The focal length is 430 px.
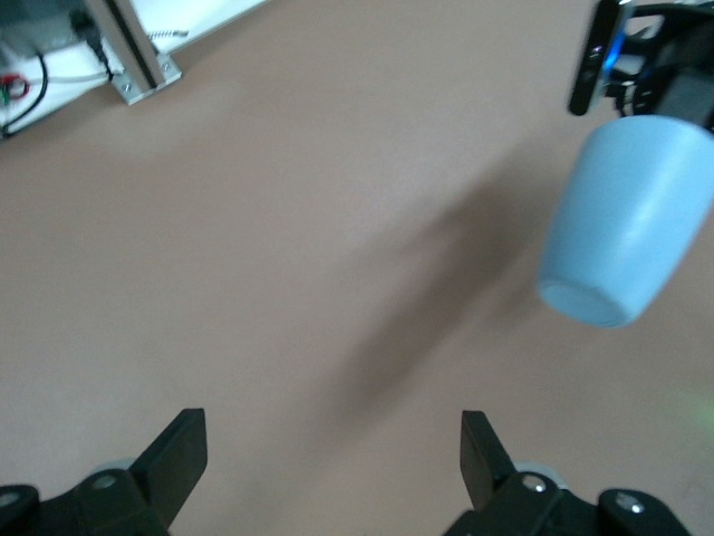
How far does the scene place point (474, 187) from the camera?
644 mm

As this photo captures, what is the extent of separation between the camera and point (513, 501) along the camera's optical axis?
100 mm

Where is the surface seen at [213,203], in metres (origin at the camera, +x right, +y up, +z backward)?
(-0.194, 0.091, -0.570)

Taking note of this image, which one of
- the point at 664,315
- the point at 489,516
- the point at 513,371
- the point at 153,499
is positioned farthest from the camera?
the point at 664,315

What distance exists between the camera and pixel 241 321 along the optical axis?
56.0cm

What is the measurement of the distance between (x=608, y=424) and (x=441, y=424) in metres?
0.264

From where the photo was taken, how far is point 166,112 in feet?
1.885

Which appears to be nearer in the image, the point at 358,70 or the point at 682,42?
the point at 682,42

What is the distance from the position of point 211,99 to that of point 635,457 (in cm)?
80.4

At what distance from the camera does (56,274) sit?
525 millimetres

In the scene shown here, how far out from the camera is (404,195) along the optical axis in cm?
62.2

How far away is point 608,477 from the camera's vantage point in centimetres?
63.2

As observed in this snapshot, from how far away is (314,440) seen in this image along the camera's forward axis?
56.0 centimetres

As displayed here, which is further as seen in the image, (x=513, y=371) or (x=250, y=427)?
(x=513, y=371)

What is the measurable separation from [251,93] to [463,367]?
0.485 metres

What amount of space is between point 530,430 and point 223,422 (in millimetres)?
425

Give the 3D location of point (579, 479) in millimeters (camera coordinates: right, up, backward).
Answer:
(318, -300, -623)

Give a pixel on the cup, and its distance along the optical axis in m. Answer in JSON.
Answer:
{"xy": [629, 218], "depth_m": 0.204}
